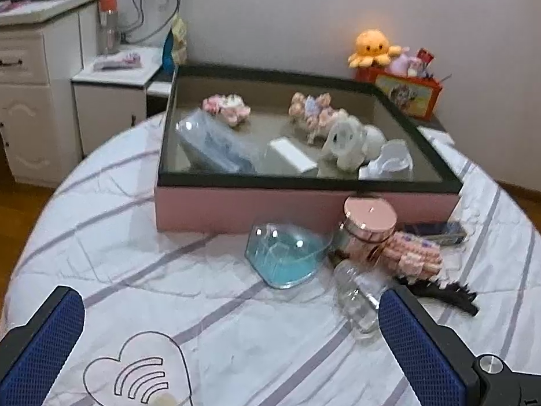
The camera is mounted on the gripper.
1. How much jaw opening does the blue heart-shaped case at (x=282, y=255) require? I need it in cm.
Probably around 6.1 cm.
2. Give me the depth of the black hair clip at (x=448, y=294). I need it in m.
I'd estimate 0.244 m.
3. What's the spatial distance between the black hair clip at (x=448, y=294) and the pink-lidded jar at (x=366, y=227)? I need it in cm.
About 10.0 cm, straight-line.
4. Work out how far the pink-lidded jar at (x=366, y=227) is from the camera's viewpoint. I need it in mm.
I'd estimate 244 mm.
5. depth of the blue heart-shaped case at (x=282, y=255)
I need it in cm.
The camera is 26.9 cm from the blue heart-shaped case at (x=282, y=255).
